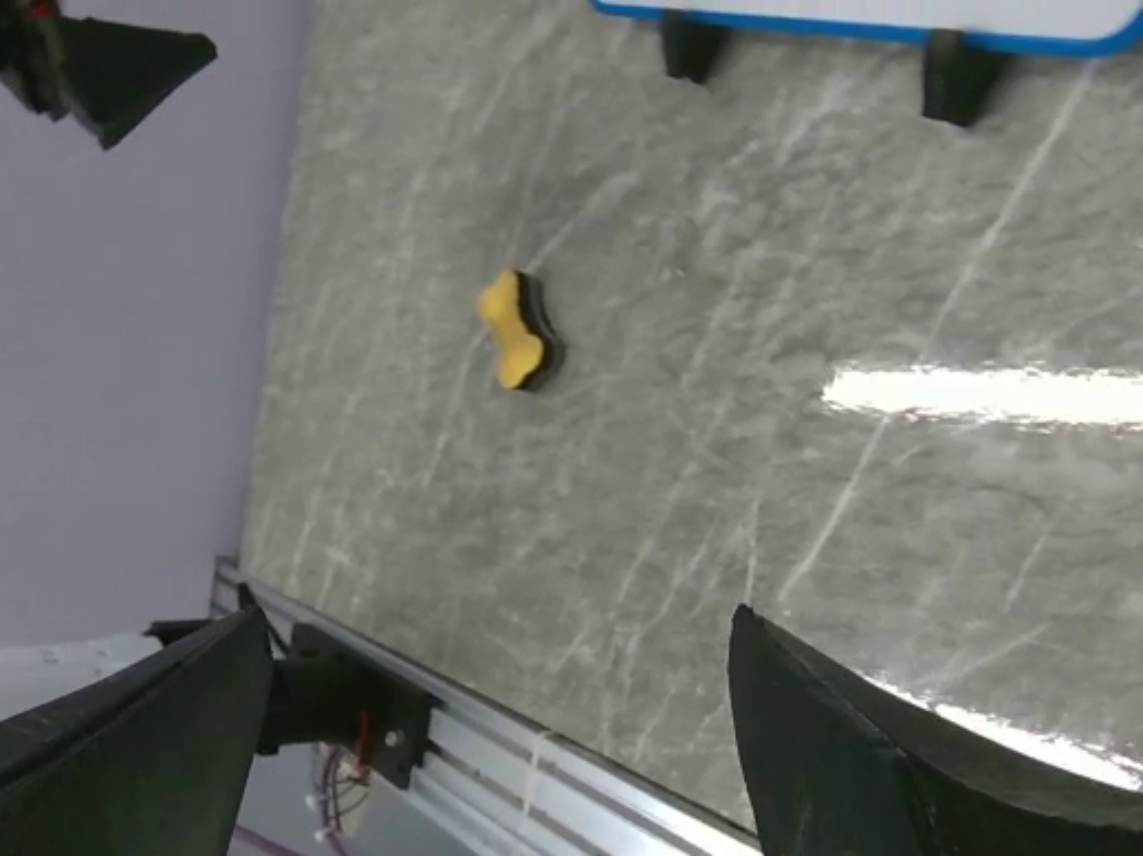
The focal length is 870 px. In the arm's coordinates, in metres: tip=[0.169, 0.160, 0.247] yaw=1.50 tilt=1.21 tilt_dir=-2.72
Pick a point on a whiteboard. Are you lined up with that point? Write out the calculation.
Whiteboard: pixel (1069, 34)
Going straight down, the gripper lands at: (1056, 619)
Error right in the picture ≈ 0.023 m
Error up in the picture ≈ 0.193 m
Picture right, in the arm's axes = (cos(yaw), sin(yaw)) = (cos(1.50), sin(1.50)) = (0.071, 0.997)
Picture up, in the arm's axes = (-sin(yaw), cos(yaw)) = (-0.997, 0.071)
Move = error right × picture right + error up × picture up = 0.023 × (0.071, 0.997) + 0.193 × (-0.997, 0.071) = (-0.191, 0.037) m
Target = tip + move = (0.169, 0.160) + (-0.191, 0.037) = (-0.022, 0.197) m
Length of the move = √((-0.191)² + 0.037²) = 0.195 m
Lined up (within 0.02 m)? 0.195 ≥ 0.02, so no
